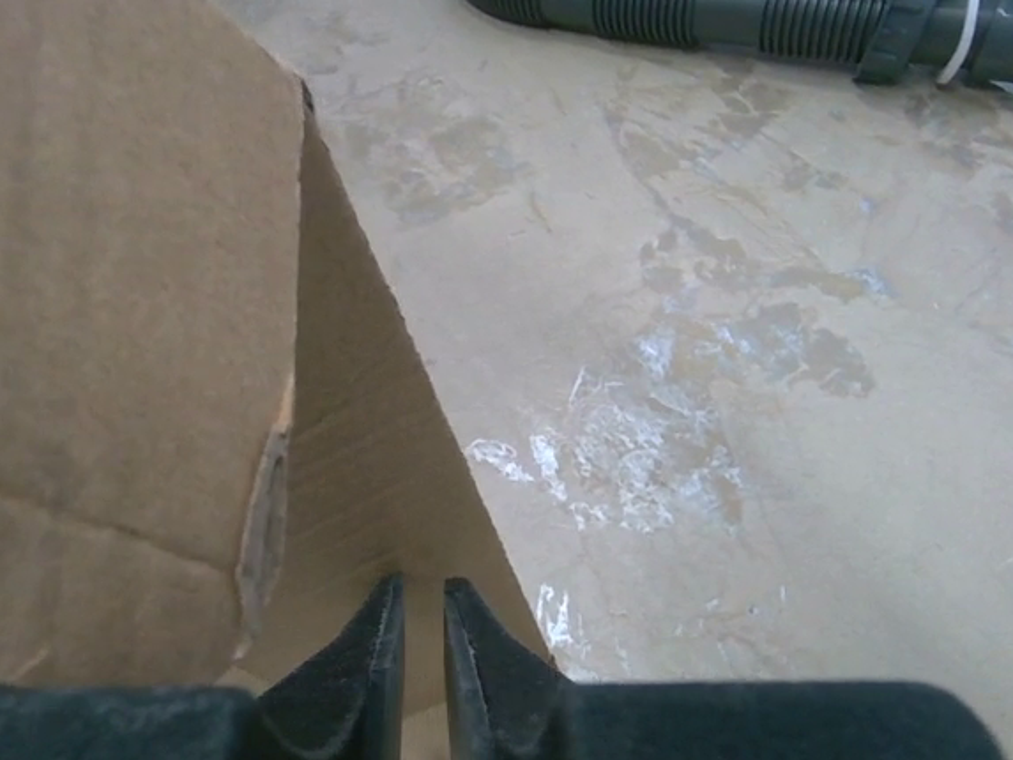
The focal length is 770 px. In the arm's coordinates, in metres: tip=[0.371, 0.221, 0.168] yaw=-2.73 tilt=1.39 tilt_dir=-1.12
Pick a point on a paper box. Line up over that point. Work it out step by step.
Paper box: at (59, 419)
Going straight down, the gripper lands at: (513, 734)
Offset right in the picture ≈ -0.014 m
Offset up in the picture ≈ -0.020 m (measured parallel to the ground, though from here the point appears above the landing spot)
Picture right, in the arm's axes = (cos(yaw), sin(yaw)) = (cos(-2.73), sin(-2.73)) = (-0.916, -0.400)
Picture up, in the arm's axes = (-sin(yaw), cos(yaw)) = (0.400, -0.916)
Move = offset right × picture right + offset up × picture up = -0.014 × (-0.916, -0.400) + (-0.020) × (0.400, -0.916) = (0.005, 0.024) m
Target = tip + move = (0.371, 0.221) + (0.005, 0.024) = (0.376, 0.245) m
Length of the move = √(0.005² + 0.024²) = 0.025 m
Lined up already (within 0.02 m)? 0.025 ≥ 0.02, so no
